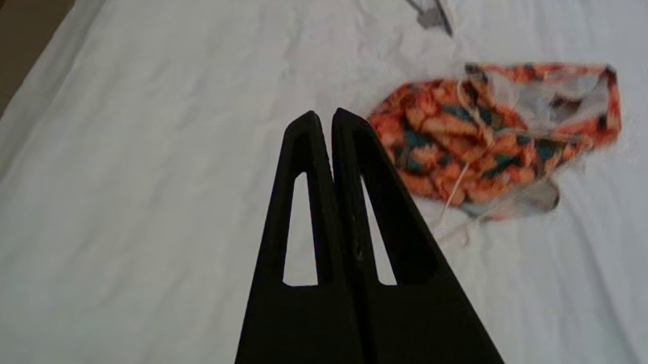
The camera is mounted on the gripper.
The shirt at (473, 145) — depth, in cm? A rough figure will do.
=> About 86 centimeters
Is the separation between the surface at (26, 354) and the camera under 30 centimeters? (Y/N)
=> N
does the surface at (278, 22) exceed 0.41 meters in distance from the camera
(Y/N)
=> Y
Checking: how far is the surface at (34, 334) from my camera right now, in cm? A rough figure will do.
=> About 56 centimeters
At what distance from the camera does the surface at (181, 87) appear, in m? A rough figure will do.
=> About 0.78 meters
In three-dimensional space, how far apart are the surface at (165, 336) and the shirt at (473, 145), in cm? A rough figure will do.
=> About 55 centimeters
